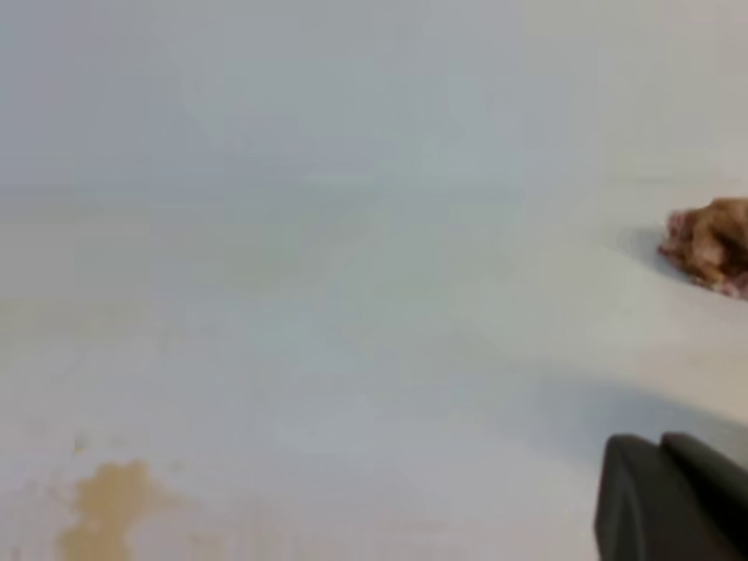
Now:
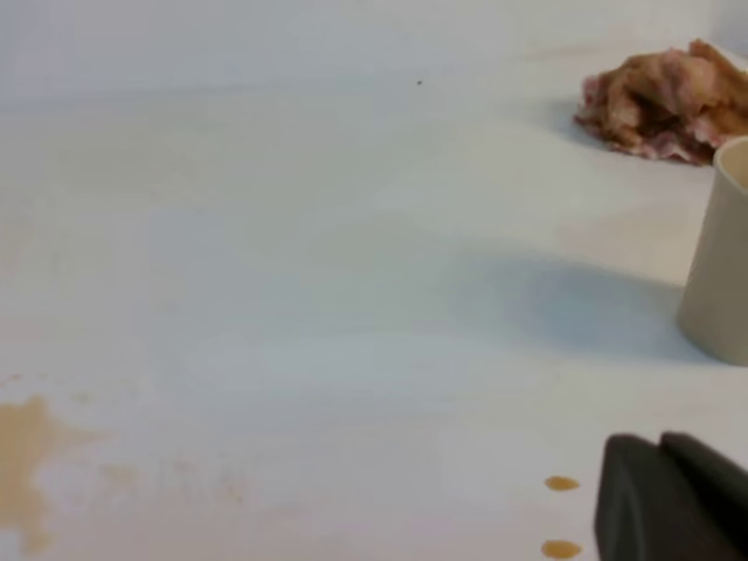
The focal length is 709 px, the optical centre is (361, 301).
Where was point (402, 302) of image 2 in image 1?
[477, 410]
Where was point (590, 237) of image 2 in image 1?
[666, 369]
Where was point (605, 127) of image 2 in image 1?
[689, 262]
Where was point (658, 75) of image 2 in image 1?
[743, 219]
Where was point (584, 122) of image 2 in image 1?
[668, 253]
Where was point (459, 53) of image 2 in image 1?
[550, 175]
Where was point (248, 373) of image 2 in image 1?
[327, 461]
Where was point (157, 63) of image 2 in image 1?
[272, 162]
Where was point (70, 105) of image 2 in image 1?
[192, 192]
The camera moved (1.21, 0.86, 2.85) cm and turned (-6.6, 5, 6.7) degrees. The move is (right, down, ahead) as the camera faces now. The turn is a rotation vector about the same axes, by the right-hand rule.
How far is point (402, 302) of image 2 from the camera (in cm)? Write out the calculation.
In image 1: (477, 410)
Lens distortion: small
Without the rotation = (477, 410) rotated by (6.6, -5, -6.7) degrees = (420, 317)
Shift in x = 420 − 402 = 18 px
Pixels from centre = 420 − 361 = 59 px
Depth = (focal length × move right − pixels from centre × move ahead) / shift = (709 × 1.21 − 59 × 2.85) / 18 = (857.89 − 168.15) / 18 = 689.74 / 18 = 38.3 cm
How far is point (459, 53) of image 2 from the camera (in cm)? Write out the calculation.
In image 1: (550, 175)
Lens distortion: small
Without the rotation = (550, 175) rotated by (6.6, -5, -6.7) degrees = (469, 74)
Shift in y = 74 − 53 = 21 px
Pixels from centre = 74 − 301 = -227 px
Depth = (focal length × move down − pixels from centre × move ahead) / shift = (709 × 0.86 − (-227) × 2.85) / 21 = (609.74 − (-646.95)) / 21 = 1256.69 / 21 = 59.8 cm
